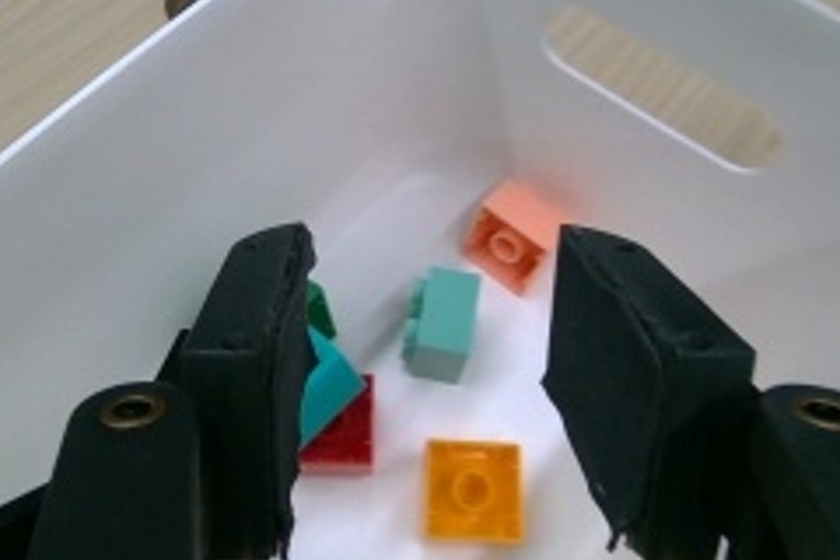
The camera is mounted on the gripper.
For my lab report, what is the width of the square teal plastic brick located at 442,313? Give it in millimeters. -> 22mm
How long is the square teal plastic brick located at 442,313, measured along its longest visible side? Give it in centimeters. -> 3.8cm
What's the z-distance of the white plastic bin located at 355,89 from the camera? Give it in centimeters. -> 26.2cm
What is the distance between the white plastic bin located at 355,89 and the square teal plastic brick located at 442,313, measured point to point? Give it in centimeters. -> 8.3cm
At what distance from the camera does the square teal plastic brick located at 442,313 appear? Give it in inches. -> 10.5in
